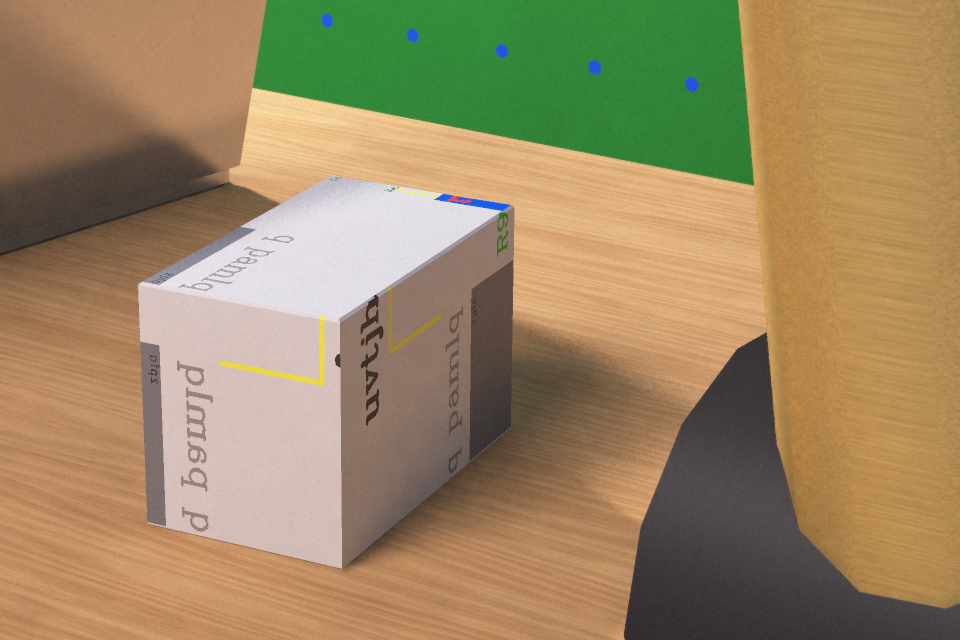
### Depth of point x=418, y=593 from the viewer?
Point x=418, y=593 sits about 27.8 inches away.

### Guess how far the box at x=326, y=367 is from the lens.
Its depth is about 27.4 inches.

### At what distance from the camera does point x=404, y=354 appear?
Maybe 28.7 inches.

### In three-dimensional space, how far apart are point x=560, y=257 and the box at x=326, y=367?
11.0 inches

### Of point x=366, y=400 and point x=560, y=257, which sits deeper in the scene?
It would be point x=560, y=257.

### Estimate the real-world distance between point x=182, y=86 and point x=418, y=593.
Close to 13.5 inches.

